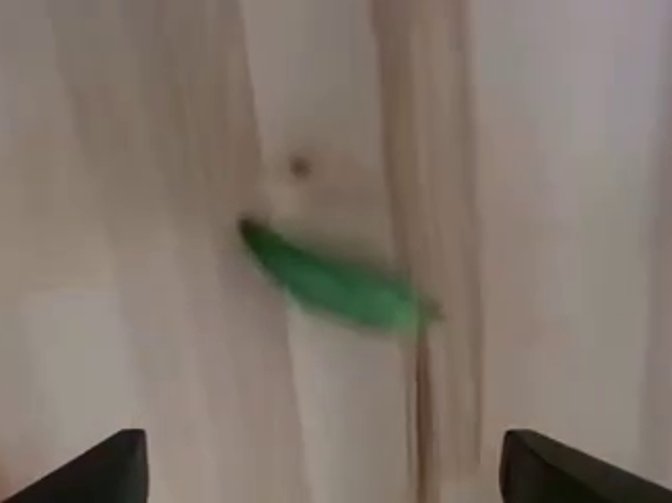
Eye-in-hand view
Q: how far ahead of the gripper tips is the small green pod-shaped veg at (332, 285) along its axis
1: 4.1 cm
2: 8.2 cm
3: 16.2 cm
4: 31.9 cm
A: 2
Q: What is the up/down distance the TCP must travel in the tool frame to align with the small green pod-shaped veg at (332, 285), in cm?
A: up 0.8 cm
